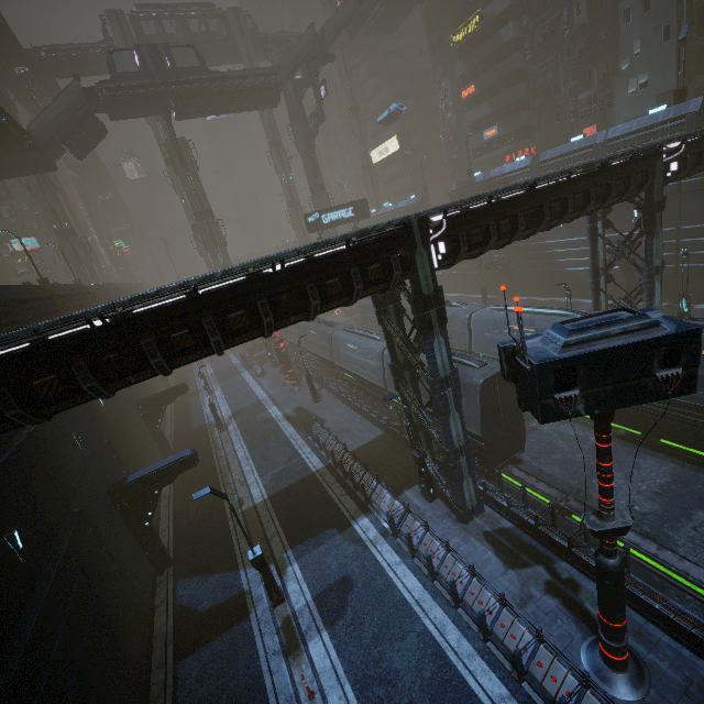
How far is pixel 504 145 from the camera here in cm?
4581

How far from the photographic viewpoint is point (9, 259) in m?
58.2

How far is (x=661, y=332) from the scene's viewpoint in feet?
19.0

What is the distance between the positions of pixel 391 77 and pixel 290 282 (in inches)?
2822

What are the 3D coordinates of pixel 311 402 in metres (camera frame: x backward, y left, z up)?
(-29.33, 3.35, -4.17)

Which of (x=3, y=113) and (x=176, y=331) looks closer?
(x=176, y=331)

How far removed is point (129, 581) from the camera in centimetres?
1388

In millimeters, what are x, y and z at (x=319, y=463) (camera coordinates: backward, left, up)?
(-20984, 1934, -6656)

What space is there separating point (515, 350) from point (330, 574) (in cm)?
1203

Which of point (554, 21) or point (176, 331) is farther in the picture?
point (554, 21)

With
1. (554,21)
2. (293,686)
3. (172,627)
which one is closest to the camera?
(293,686)

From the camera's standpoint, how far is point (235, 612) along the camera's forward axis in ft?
44.3

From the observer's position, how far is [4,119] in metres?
26.9

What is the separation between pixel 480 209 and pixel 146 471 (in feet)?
55.0

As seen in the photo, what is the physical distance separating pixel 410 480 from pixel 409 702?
8.69 meters

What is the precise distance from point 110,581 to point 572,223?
4057 centimetres

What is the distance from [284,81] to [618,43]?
36.4 meters

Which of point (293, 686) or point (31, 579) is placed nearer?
point (31, 579)

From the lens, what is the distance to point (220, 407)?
33.8m

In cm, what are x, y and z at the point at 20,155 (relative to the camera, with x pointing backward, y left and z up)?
(-3170, 2987, 1768)

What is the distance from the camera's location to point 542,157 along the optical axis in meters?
33.2

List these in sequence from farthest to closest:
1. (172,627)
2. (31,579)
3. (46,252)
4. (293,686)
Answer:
(46,252) > (172,627) > (293,686) > (31,579)

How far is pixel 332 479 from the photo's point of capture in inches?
761
